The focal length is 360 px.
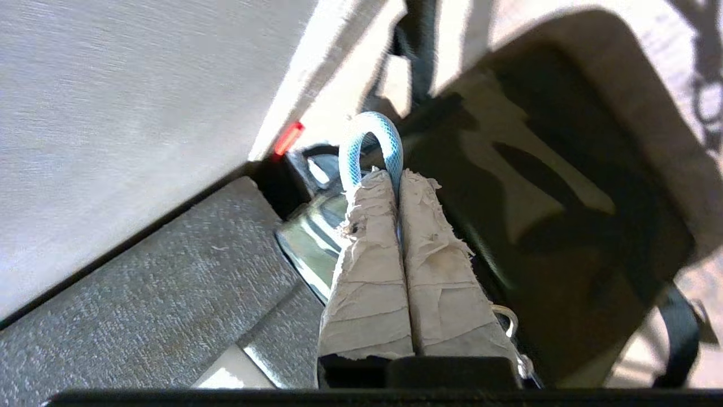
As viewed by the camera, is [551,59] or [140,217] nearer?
[551,59]

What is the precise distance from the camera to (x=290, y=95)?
18.09 inches

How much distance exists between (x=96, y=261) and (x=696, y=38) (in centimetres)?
83.0

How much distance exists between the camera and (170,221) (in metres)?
0.703

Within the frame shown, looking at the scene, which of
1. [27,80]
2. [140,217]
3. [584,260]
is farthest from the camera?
[140,217]

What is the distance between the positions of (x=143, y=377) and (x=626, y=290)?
2.361 feet

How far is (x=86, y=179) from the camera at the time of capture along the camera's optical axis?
0.293m

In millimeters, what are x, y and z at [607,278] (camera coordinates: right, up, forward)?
(148, -46, 218)

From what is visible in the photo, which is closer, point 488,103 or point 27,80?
point 27,80

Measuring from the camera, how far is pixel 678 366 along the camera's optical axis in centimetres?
31.5

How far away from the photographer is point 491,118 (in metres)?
0.217

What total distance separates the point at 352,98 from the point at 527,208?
0.328 m

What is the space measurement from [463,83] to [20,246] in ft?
1.336

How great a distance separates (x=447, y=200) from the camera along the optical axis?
18.5 centimetres

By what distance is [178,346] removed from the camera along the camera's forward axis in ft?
2.159

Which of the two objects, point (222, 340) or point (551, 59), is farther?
point (222, 340)

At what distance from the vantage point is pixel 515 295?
187 millimetres

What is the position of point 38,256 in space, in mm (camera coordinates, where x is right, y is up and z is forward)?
(-357, -61, 402)

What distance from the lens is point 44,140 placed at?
0.205 m

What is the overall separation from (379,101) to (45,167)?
32.3 centimetres

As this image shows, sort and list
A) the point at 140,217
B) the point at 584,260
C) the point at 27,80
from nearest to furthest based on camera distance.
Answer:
1. the point at 27,80
2. the point at 584,260
3. the point at 140,217

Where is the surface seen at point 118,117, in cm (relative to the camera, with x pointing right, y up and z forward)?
(-15.8, 5.5, 23.7)

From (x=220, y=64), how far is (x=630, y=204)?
11.71 inches
